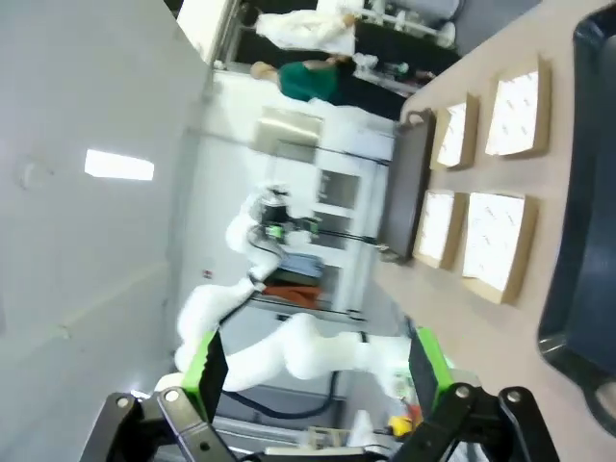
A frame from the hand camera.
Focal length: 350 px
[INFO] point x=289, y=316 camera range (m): 4.05
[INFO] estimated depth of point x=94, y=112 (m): 2.00
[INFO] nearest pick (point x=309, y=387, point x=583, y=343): point x=583, y=343
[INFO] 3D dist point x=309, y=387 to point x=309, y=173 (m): 2.81
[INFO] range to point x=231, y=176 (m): 4.16
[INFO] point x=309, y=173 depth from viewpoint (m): 4.20
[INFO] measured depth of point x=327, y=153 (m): 4.16
